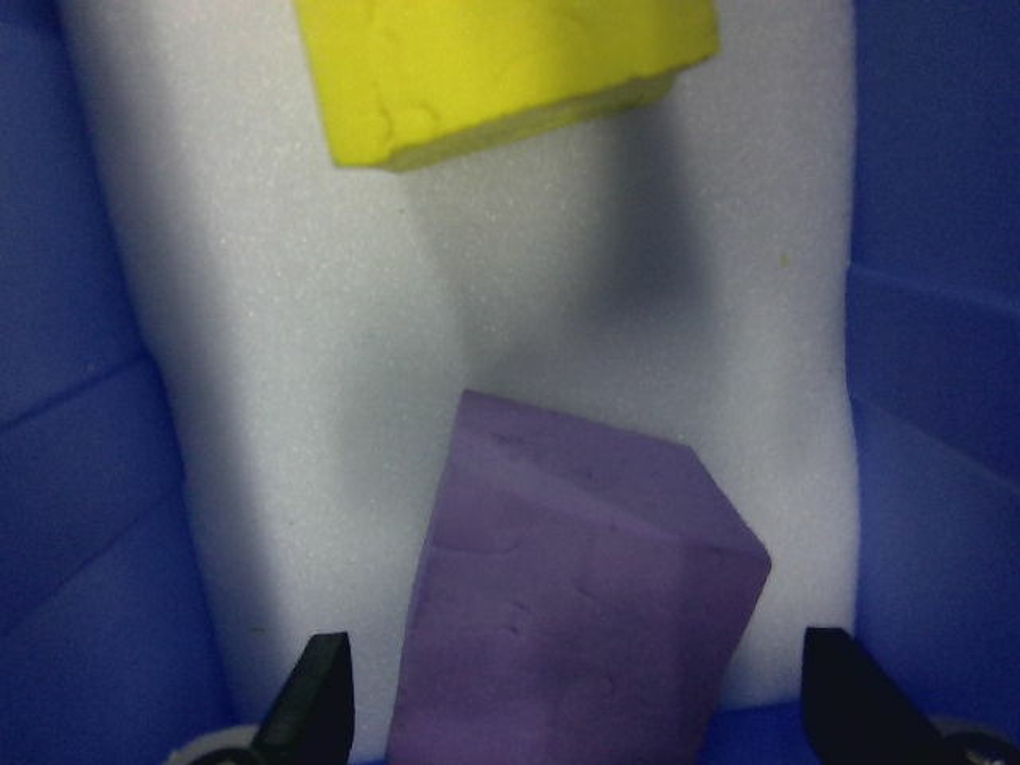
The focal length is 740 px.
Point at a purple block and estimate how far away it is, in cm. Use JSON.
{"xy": [574, 612], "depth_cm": 13.5}
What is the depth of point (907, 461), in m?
0.16
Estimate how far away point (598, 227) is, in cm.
17.3
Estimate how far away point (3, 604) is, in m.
0.12
